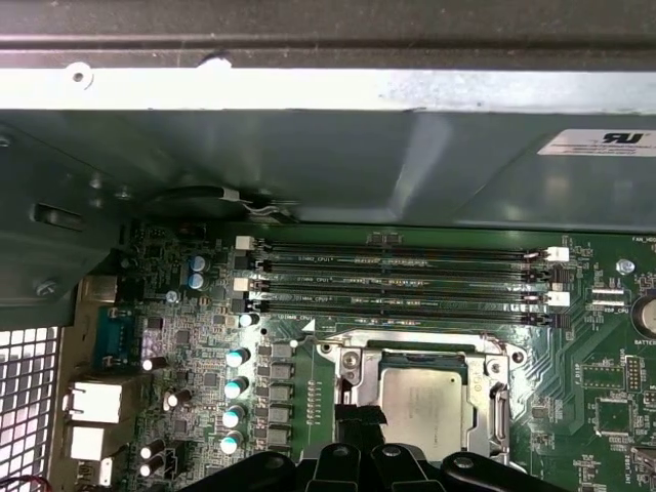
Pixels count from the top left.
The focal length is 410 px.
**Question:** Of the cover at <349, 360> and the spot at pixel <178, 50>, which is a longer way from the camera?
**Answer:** cover at <349, 360>

